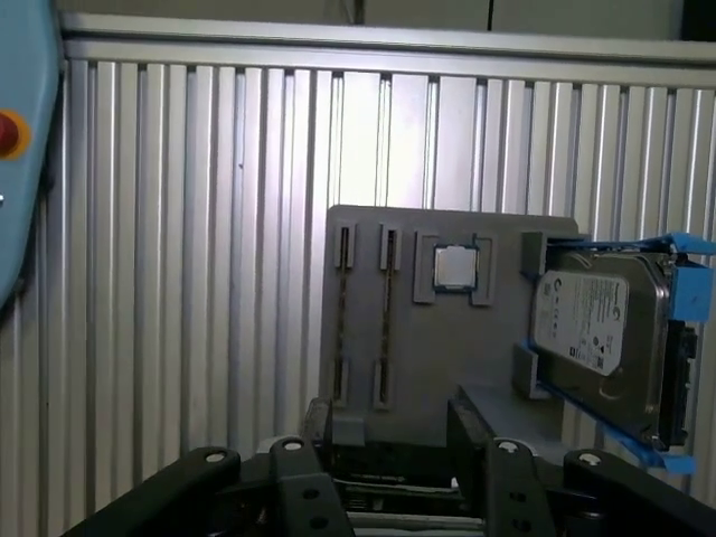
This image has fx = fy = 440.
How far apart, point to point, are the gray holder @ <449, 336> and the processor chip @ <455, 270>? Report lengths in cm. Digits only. 5.6
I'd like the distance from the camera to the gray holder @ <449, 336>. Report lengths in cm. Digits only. 36.3
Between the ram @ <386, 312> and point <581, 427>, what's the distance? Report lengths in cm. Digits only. 19.9
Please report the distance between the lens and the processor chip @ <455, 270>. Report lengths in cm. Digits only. 34.9
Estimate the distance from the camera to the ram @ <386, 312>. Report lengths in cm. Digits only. 35.8
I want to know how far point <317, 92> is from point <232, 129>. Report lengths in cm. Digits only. 7.6
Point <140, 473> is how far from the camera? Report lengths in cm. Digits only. 37.4
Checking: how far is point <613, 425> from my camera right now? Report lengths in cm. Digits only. 25.1
